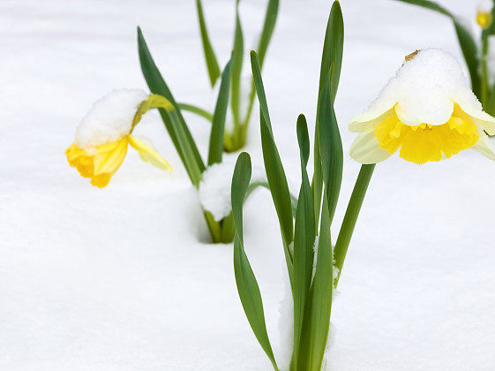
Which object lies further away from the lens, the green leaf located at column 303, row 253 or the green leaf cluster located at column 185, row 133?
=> the green leaf cluster
